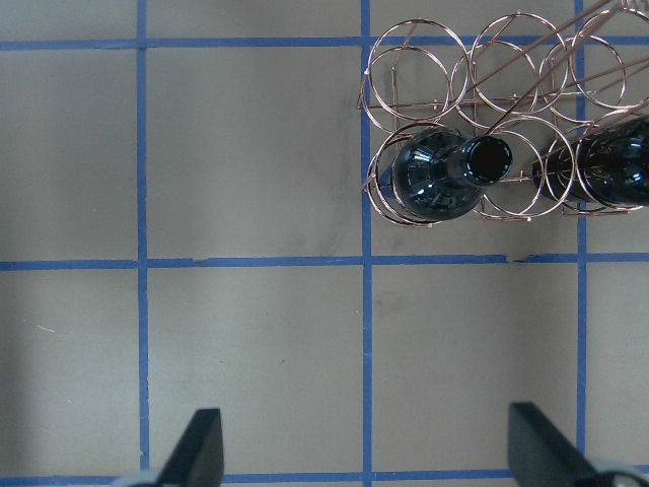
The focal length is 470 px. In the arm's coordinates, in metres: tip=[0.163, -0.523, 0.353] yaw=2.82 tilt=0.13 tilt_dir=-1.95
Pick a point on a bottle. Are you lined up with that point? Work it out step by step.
Bottle: at (442, 171)
Where the gripper would land: (337, 309)
Offset right in the picture ≈ 0.068 m
Offset up in the picture ≈ 0.111 m
Picture right, in the arm's axes = (cos(yaw), sin(yaw)) = (cos(2.82), sin(2.82)) = (-0.949, 0.316)
Picture up, in the arm's axes = (-sin(yaw), cos(yaw)) = (-0.316, -0.949)
Move = offset right × picture right + offset up × picture up = 0.068 × (-0.949, 0.316) + 0.111 × (-0.316, -0.949) = (-0.100, -0.084) m
New position = tip + move = (0.163, -0.523) + (-0.100, -0.084) = (0.063, -0.607) m
Distance to move = √((-0.100)² + (-0.084)²) = 0.131 m
Lined up (within 0.02 m)? 0.131 ≥ 0.02, so no
